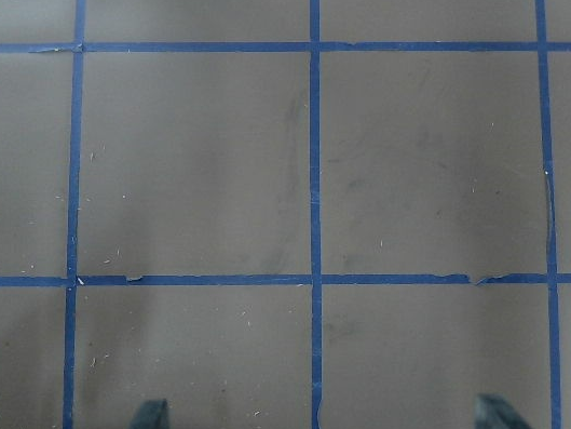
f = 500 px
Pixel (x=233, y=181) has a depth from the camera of 0.505 m.
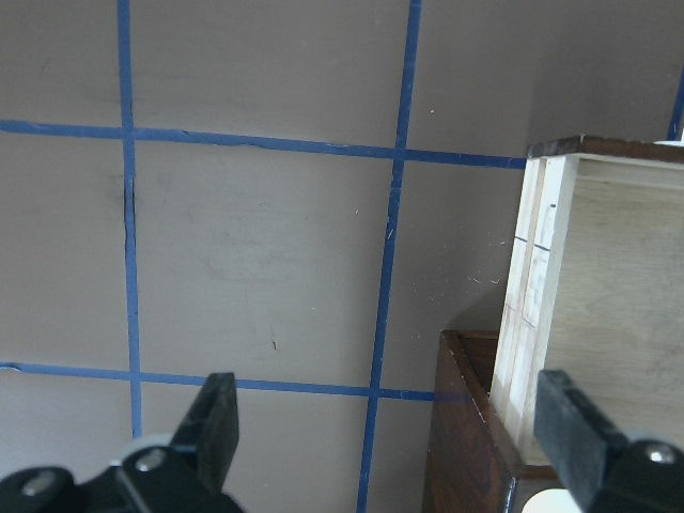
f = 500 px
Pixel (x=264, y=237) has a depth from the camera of 0.459 m.
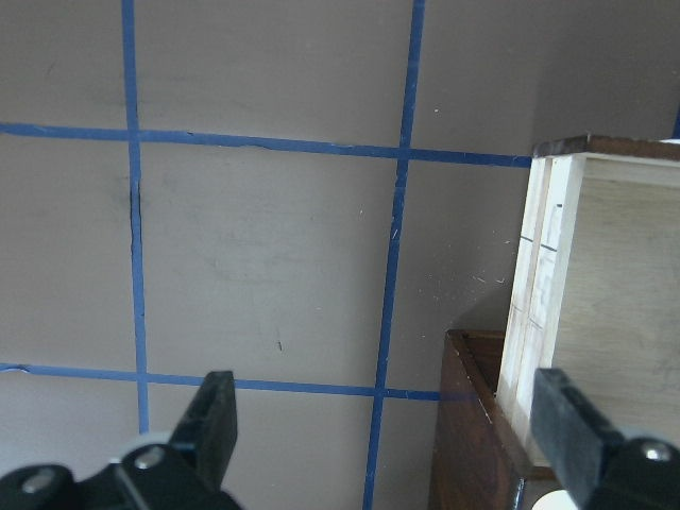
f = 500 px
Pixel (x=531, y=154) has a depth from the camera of 0.437 m.
